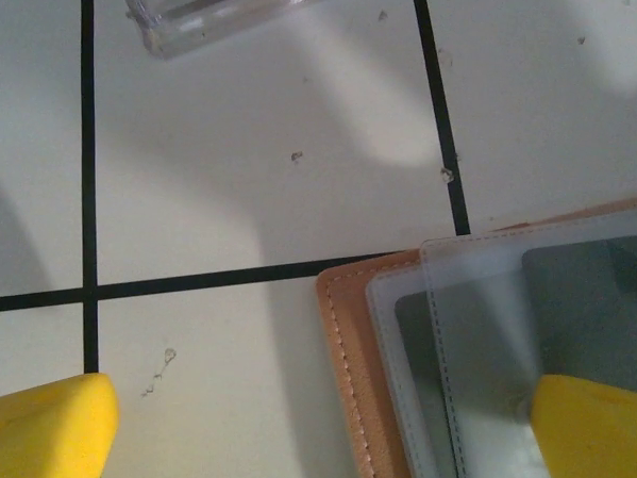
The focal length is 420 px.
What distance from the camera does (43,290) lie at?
0.110 metres

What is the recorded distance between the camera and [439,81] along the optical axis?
0.393 ft

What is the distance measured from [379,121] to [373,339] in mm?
59

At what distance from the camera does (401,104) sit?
118 millimetres

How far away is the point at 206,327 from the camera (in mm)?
108

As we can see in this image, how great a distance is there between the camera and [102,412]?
3.49 inches

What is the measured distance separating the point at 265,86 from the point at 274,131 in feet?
0.046

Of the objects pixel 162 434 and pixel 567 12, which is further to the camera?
pixel 567 12

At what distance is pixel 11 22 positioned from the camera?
12.6cm

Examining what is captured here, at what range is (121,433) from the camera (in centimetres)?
10.3

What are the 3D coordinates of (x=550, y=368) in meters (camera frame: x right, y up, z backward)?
(0.052, -0.029, -0.093)

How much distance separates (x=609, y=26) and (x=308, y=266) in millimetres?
112

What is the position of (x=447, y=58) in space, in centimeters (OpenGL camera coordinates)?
(3.7, 5.2, -12.1)

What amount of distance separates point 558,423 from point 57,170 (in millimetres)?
138

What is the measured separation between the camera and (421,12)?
0.407 ft

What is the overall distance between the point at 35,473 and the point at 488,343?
90mm

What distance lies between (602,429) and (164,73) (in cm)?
13.4

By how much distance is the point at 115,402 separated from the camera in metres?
0.093

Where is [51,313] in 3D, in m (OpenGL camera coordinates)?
(-0.070, -0.020, -0.109)

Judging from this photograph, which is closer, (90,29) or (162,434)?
(162,434)
